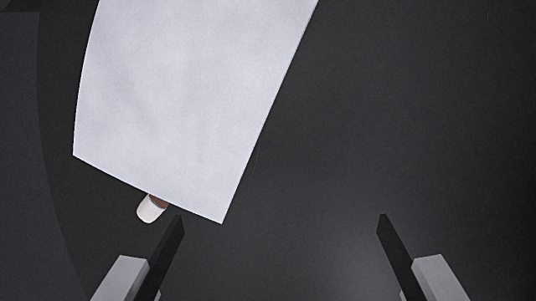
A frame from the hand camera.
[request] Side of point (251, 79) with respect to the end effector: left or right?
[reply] left
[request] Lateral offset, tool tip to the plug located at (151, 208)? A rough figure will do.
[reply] left: 10 cm
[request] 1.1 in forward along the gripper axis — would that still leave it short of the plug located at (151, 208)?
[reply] yes
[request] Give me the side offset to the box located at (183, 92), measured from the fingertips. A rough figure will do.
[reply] left: 6 cm
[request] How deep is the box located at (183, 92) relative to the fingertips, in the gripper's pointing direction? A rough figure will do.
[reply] 3 cm
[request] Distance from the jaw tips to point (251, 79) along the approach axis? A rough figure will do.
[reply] 3 cm
